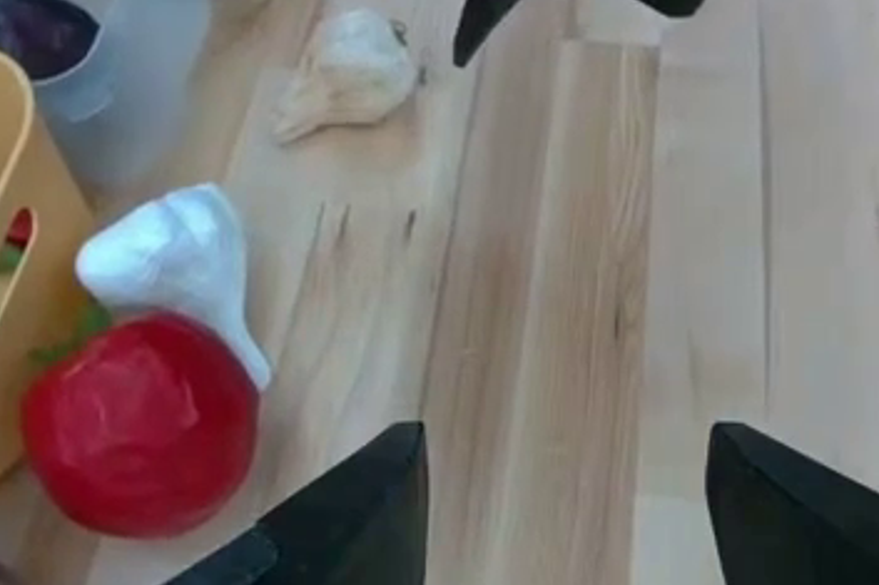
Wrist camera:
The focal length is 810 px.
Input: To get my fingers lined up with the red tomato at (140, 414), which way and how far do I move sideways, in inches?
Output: 4.3 inches to the left to line up with the red tomato at (140, 414).
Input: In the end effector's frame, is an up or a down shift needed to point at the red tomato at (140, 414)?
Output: In the gripper's own frame, pointing straight at the red tomato at (140, 414) requires the gripper to move down.
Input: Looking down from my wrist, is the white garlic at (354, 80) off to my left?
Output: yes
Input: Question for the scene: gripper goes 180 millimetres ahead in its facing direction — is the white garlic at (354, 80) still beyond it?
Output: yes
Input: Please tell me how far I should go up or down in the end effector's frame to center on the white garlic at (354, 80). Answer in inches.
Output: The up/down move of the end effector in its own frame that lines it up with the white garlic at (354, 80) is 1.5 inches up.
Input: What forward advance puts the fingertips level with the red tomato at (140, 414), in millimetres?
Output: Around 105 millimetres to go.
